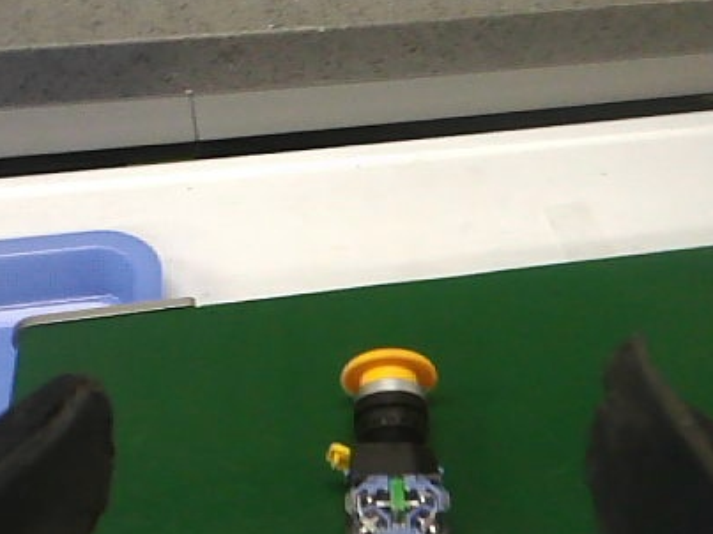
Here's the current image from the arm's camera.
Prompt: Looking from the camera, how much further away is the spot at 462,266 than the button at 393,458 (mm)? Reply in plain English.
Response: Around 187 mm, I think.

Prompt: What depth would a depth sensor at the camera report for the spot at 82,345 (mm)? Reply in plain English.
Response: 377 mm or so.

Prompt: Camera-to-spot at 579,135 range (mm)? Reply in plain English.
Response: I'd estimate 585 mm.

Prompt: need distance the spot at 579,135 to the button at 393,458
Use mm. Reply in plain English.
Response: It's about 341 mm.

